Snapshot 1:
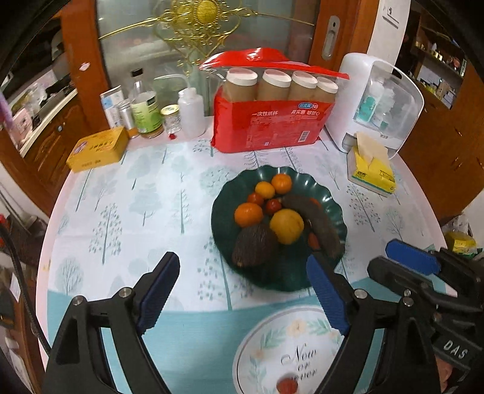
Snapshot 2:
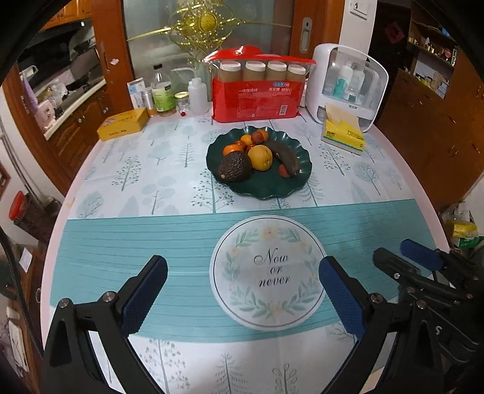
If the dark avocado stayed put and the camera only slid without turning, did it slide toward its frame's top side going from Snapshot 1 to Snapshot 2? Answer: no
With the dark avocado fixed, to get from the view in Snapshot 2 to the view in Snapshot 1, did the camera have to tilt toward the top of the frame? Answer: yes
